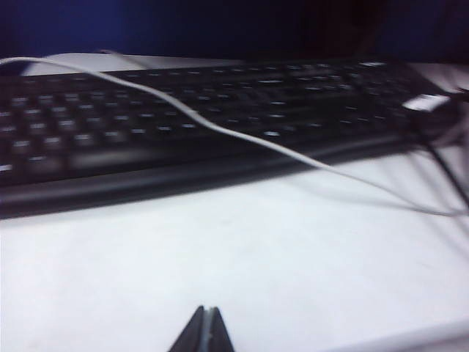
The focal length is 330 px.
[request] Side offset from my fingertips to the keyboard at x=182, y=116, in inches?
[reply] 1.5 in left
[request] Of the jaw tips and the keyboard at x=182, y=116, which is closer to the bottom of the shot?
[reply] the jaw tips
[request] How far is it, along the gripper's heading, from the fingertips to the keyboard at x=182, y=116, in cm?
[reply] 19.2 cm
